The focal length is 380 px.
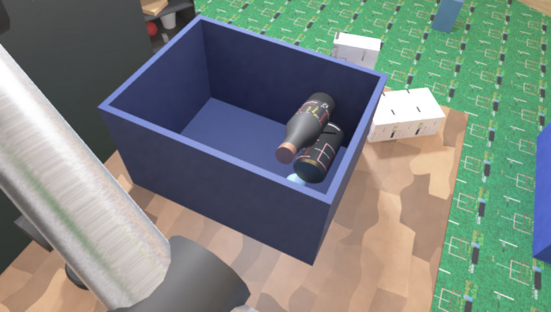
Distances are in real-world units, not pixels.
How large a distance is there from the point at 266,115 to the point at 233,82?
10.7cm

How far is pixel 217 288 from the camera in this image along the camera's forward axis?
0.21m

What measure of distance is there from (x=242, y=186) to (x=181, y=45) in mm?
333

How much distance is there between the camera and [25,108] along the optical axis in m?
0.20

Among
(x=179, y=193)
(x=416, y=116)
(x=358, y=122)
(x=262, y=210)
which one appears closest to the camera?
(x=262, y=210)

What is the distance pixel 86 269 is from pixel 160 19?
6.898 ft

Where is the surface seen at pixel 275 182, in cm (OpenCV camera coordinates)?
(0.0, 3.8, 53.8)

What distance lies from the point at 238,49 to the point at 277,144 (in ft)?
0.73

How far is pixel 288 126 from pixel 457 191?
1.55 m

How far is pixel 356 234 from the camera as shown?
28.81 inches

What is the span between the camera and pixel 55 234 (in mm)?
199

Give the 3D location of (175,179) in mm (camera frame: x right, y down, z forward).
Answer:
(-179, 41, 678)

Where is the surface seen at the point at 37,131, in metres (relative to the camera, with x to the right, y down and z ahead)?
(-0.126, -0.013, 0.202)

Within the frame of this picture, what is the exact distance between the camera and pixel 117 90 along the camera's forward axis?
636mm

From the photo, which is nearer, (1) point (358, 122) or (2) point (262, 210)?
(2) point (262, 210)

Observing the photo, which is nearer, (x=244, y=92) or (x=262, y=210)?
(x=262, y=210)

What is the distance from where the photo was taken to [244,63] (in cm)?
80.6

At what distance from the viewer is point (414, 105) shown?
2.844 feet

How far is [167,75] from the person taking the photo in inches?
28.98

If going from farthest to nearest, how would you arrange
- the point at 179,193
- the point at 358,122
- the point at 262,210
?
the point at 358,122 > the point at 179,193 > the point at 262,210

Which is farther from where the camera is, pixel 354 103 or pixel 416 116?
pixel 416 116

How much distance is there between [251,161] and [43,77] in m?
0.57

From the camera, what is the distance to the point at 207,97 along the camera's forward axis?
0.92 metres
